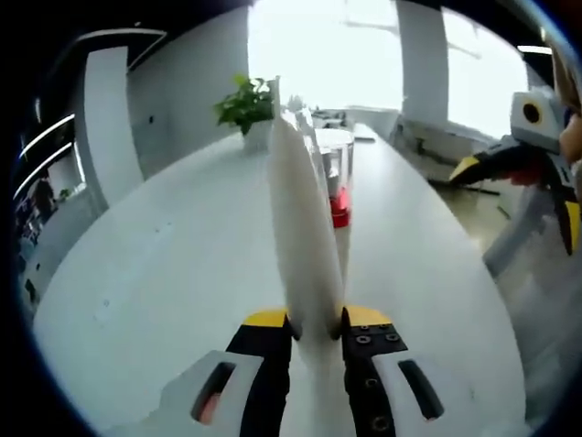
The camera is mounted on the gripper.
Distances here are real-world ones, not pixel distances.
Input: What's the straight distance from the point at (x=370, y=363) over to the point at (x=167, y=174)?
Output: Straight line: 97.4 centimeters.
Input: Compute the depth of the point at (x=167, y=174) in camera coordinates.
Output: That's 76.2 centimeters.
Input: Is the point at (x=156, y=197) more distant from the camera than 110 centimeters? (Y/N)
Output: N.
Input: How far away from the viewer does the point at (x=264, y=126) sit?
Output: I'd say 75.0 centimeters.
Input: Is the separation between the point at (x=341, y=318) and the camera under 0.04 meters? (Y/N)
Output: N.
